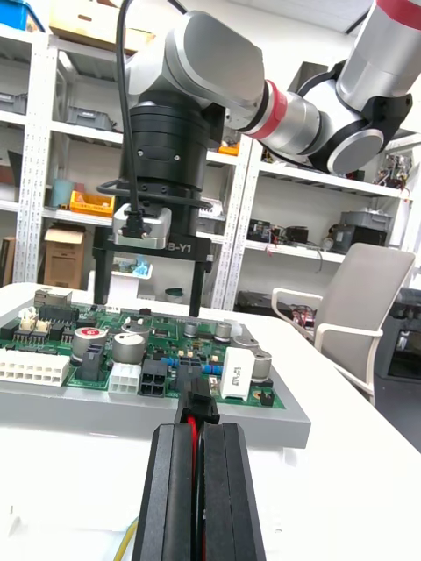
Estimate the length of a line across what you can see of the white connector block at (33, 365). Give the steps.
Physical size ≈ 1.5 cm
Endpoints: (32, 383), (35, 353)
Size in pixels = √((35 - 32)² + (383 - 353)²) = 30 px
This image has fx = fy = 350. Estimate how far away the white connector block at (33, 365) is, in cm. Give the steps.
Depth = focal length × physical size / size in pixels = 350 × 1.5 / 30 = 17.5 cm
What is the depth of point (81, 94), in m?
2.607
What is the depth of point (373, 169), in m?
2.893
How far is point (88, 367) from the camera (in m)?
0.182
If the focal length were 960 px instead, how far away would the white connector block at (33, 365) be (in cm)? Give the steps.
Depth = focal length × physical size / size in pixels = 960 × 1.5 / 30 = 48.0 cm
